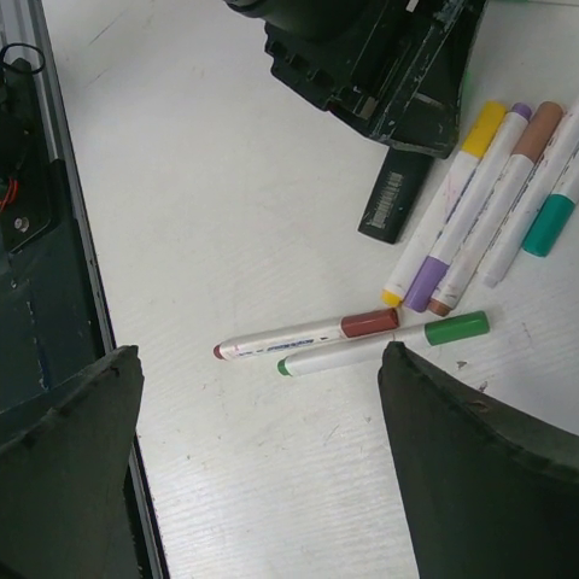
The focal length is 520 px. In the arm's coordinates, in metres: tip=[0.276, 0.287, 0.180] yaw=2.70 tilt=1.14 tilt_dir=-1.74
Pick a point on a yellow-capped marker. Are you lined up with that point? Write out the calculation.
Yellow-capped marker: at (492, 111)
Where the gripper would land if it went straight down: (411, 373)
Offset right in the image ≈ 0.054 m
Offset up in the image ≈ 0.137 m
Image right, in the arm's axes = (cos(yaw), sin(yaw)) = (cos(2.70), sin(2.70)) = (-0.904, 0.427)
Image up, in the arm's axes = (-sin(yaw), cos(yaw)) = (-0.427, -0.904)
Move = offset right · image right + offset up · image up = 0.054 · (-0.904, 0.427) + 0.137 · (-0.427, -0.904) = (-0.107, -0.101) m
Target = tip + move = (0.276, 0.287) + (-0.107, -0.101) = (0.169, 0.186) m
Length of the move = √((-0.107)² + (-0.101)²) = 0.147 m
Lined up (within 0.02 m)? 0.147 ≥ 0.02, so no
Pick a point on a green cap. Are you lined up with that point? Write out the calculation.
Green cap: at (556, 210)
Where the gripper would land if it went straight down: (411, 373)
Offset right in the image ≈ 0.079 m
Offset up in the image ≈ 0.077 m
Image right, in the arm's axes = (cos(yaw), sin(yaw)) = (cos(2.70), sin(2.70)) = (-0.904, 0.427)
Image up, in the arm's axes = (-sin(yaw), cos(yaw)) = (-0.427, -0.904)
Move = offset right · image right + offset up · image up = 0.079 · (-0.904, 0.427) + 0.077 · (-0.427, -0.904) = (-0.104, -0.036) m
Target = tip + move = (0.276, 0.287) + (-0.104, -0.036) = (0.172, 0.251) m
Length of the move = √((-0.104)² + (-0.036)²) = 0.110 m
Lined up (within 0.02 m)? 0.110 ≥ 0.02, so no
